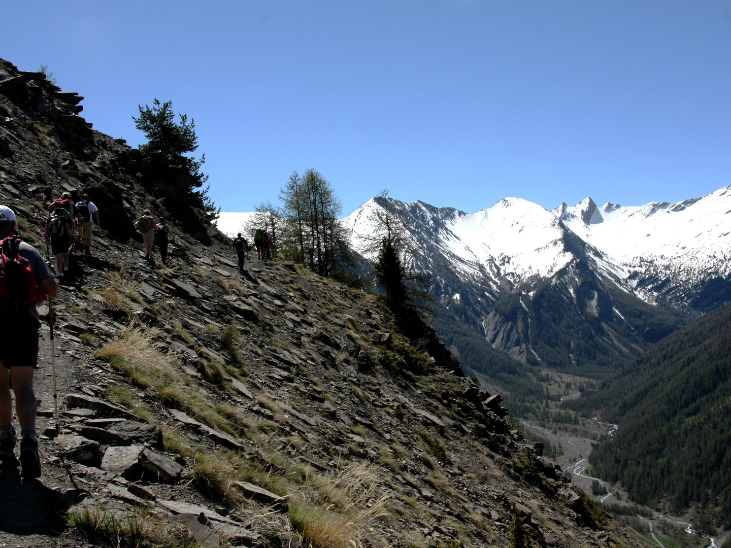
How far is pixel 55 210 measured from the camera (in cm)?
1180

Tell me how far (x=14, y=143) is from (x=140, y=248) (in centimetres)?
714

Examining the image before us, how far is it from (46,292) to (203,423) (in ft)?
11.1

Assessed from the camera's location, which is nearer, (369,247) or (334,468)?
(334,468)

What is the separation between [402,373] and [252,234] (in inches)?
1357

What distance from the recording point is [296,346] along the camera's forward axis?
1610 cm

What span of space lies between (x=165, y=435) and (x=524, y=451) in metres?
17.3

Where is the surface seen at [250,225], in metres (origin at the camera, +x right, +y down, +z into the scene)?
(-13.04, -5.55, 51.62)

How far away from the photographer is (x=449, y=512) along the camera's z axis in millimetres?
10164

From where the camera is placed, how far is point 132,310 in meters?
10.9

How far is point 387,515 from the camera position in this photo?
7.57 meters

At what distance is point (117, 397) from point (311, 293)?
58.6 ft

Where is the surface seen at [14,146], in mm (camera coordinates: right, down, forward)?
(-14418, -5251, 18813)

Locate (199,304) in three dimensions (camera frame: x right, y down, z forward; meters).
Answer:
(-5.39, 0.98, 14.83)

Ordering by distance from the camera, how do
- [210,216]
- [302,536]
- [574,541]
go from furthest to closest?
[210,216]
[574,541]
[302,536]

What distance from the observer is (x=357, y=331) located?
858 inches

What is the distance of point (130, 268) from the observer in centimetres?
1512

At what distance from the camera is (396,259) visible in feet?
101

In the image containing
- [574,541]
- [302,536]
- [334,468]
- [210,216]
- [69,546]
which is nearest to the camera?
[69,546]

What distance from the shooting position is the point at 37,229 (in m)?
14.0

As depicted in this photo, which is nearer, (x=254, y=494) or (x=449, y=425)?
(x=254, y=494)

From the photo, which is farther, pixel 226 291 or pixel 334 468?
pixel 226 291

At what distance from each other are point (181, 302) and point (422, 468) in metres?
8.73
